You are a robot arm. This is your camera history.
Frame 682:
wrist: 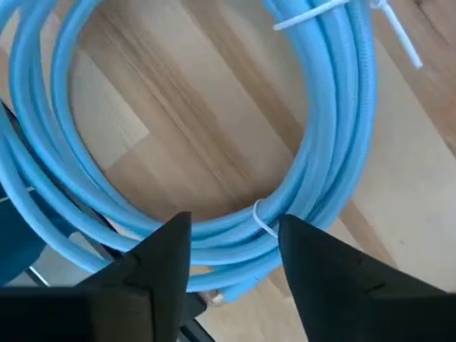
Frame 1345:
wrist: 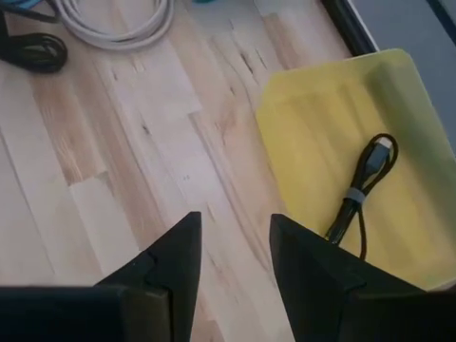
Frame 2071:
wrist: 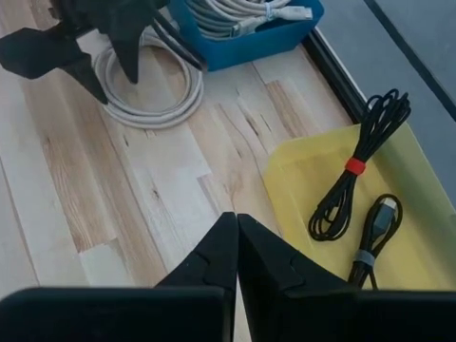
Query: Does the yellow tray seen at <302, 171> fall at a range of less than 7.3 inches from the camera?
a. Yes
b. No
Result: b.
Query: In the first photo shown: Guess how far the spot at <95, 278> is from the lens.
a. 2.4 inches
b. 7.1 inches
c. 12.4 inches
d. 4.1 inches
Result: a.
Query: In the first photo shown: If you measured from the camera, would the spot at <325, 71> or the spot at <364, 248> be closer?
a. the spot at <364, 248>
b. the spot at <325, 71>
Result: b.
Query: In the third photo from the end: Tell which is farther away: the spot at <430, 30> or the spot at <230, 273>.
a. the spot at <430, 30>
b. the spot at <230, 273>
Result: b.
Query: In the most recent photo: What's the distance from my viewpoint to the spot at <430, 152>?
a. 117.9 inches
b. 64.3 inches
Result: b.
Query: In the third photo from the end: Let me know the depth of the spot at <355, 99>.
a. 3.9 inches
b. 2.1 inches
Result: a.
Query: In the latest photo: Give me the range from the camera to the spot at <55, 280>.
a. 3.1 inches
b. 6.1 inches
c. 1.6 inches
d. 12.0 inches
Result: d.
